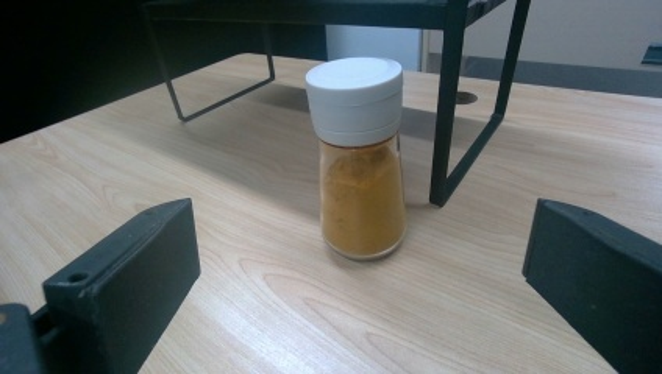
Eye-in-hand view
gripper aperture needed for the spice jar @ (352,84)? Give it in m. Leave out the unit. 0.056
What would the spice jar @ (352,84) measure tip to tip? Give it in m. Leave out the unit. 0.153
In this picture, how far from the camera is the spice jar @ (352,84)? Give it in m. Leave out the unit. 0.201
